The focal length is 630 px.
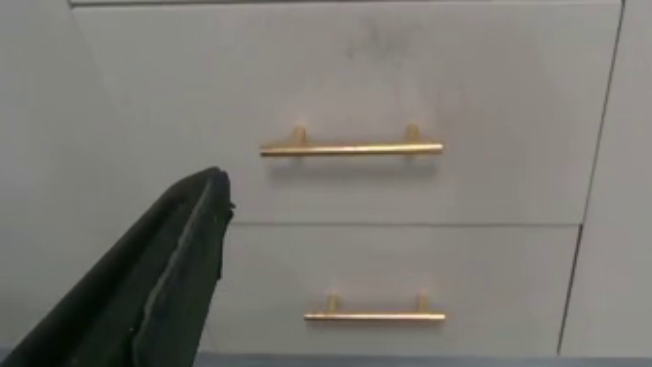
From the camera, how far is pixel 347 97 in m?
0.515

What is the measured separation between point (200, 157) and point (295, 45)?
152 mm

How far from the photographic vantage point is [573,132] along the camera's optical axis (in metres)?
0.500

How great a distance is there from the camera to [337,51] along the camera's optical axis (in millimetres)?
486

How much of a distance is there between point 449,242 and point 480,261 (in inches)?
1.70

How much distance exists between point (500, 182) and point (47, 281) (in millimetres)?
519

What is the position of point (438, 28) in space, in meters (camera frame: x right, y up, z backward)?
(0.082, 0.113, -0.458)

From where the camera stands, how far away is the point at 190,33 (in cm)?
49.8

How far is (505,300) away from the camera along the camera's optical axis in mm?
665

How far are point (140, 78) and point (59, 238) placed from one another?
0.835 feet

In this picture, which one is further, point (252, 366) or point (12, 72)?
point (252, 366)

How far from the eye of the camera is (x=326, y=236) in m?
0.632

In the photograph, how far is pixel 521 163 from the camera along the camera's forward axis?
0.532 metres

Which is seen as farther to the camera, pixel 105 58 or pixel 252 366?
pixel 252 366

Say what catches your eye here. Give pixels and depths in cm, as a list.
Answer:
- drawers (353, 72): 49.6 cm

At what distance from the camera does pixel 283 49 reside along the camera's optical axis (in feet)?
1.618

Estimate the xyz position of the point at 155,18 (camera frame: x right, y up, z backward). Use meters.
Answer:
(-0.121, 0.121, -0.493)
